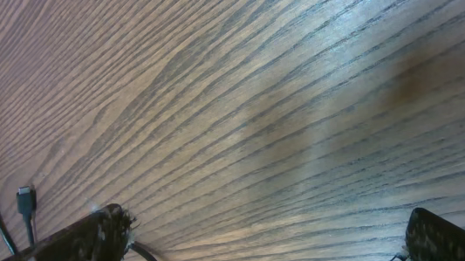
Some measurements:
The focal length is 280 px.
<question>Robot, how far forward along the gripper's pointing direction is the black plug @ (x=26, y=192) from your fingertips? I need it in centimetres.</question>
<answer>14.5 cm</answer>
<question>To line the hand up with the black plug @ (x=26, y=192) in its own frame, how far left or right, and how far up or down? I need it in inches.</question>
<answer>left 9.5 in; down 4.3 in</answer>
